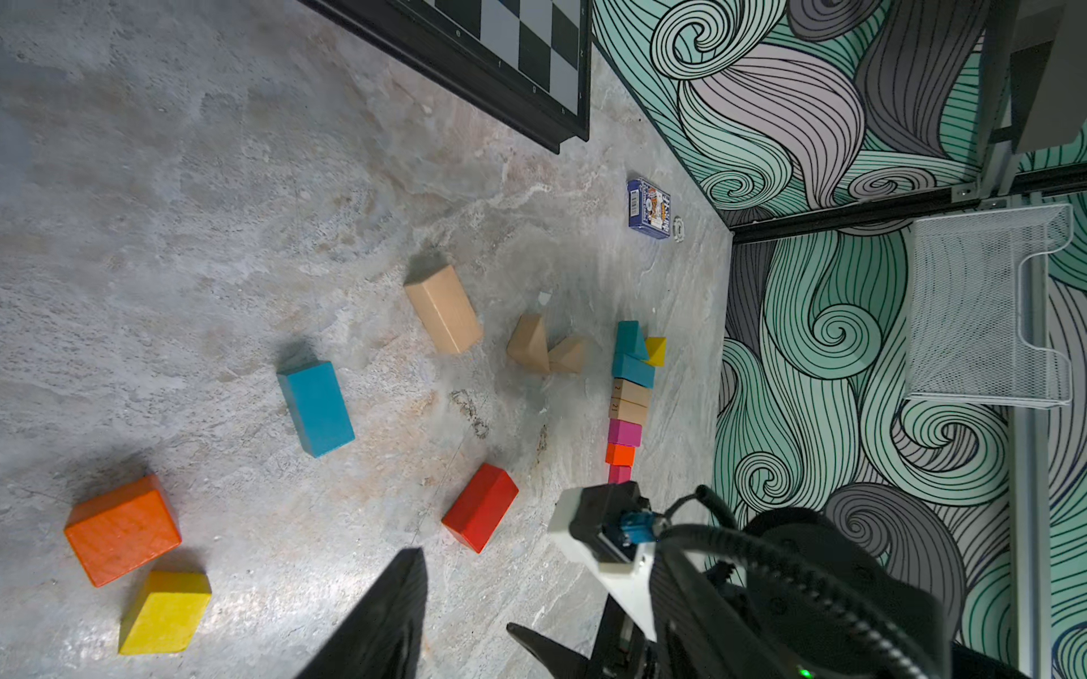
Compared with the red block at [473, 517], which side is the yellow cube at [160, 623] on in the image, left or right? left
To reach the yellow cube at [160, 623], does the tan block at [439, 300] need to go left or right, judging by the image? left
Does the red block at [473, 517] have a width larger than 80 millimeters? no
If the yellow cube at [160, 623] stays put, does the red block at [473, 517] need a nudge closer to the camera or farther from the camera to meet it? closer
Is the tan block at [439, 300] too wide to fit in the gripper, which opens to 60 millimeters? no
